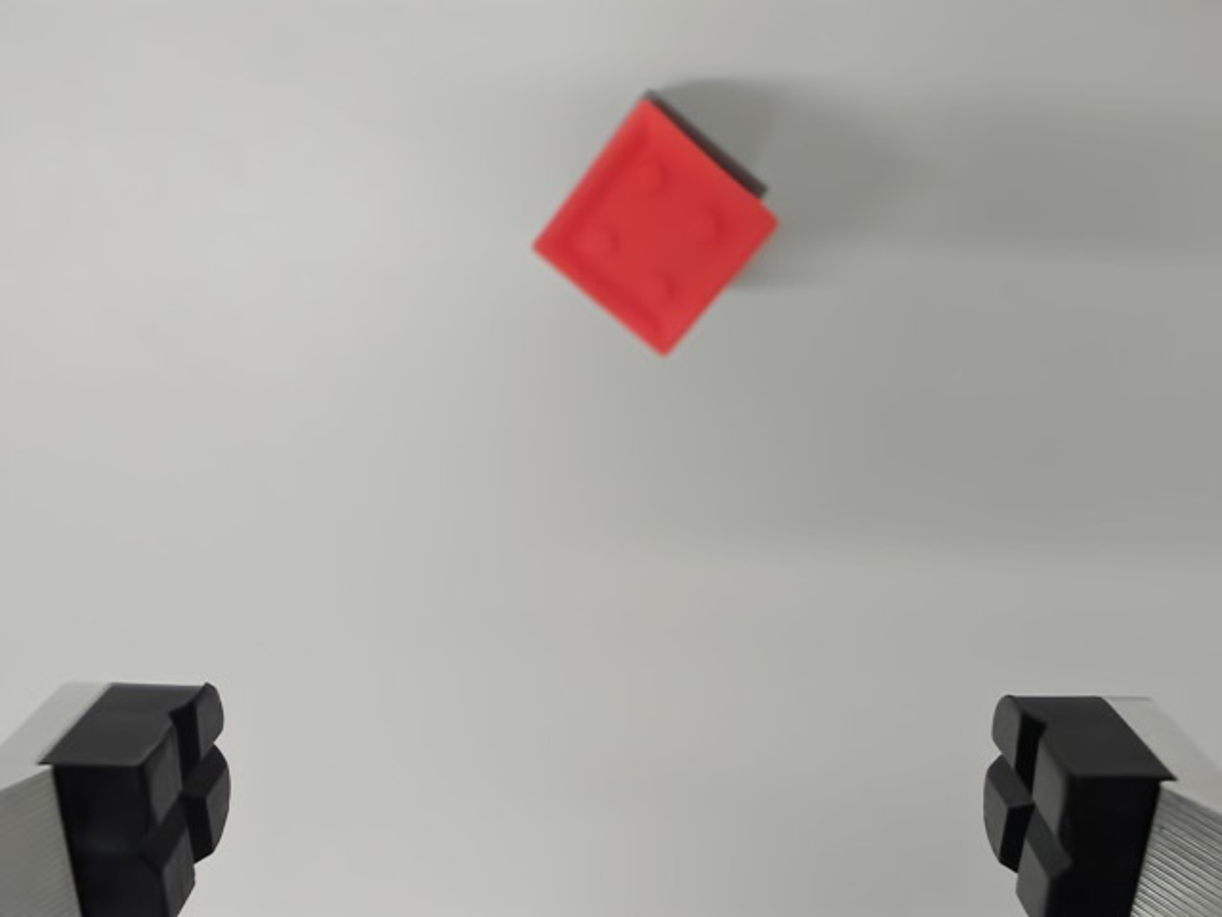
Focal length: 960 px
Quick check: width of the red cube? Measure in cm. Digits only. 5.4
how far is it the white counter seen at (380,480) to the red cube seen at (655,224)
Measure in cm. Digits only. 19.5
